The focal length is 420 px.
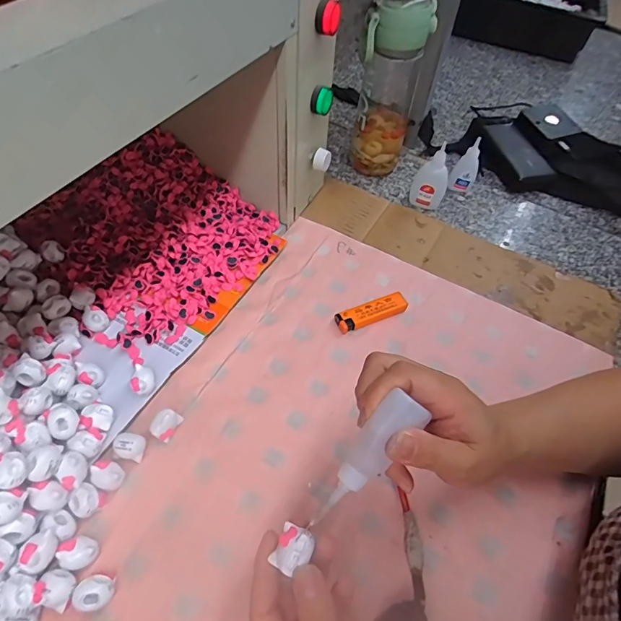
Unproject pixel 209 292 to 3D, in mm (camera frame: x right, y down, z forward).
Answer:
(-107, -19, 445)

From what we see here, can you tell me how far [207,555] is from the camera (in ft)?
1.058

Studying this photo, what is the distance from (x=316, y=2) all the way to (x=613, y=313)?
447 mm

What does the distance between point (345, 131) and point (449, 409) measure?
0.574 metres

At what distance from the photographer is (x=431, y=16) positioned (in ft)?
1.527

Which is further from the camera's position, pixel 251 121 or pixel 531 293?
pixel 531 293

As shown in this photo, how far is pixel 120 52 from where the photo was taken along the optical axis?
0.748ft

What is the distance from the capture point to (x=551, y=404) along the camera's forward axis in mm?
311

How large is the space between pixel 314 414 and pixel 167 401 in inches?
5.27

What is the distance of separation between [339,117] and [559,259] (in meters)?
0.416

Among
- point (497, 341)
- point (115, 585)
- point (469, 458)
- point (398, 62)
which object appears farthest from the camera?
point (398, 62)

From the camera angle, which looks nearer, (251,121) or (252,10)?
(252,10)

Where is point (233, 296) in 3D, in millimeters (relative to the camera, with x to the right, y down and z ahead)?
(-82, -15, 449)

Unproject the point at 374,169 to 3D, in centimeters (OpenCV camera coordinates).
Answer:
(9.2, -20.2, 60.6)

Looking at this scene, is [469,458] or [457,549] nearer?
[469,458]

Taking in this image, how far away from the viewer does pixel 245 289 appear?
456 millimetres

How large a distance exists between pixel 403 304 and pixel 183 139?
31.6cm

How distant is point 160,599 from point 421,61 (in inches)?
24.35

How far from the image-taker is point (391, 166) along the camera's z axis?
60.6 centimetres

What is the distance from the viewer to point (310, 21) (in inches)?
14.66

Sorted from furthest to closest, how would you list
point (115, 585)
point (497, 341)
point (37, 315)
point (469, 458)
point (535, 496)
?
point (497, 341), point (37, 315), point (535, 496), point (115, 585), point (469, 458)

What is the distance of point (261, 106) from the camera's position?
0.405m

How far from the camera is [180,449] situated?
360 millimetres
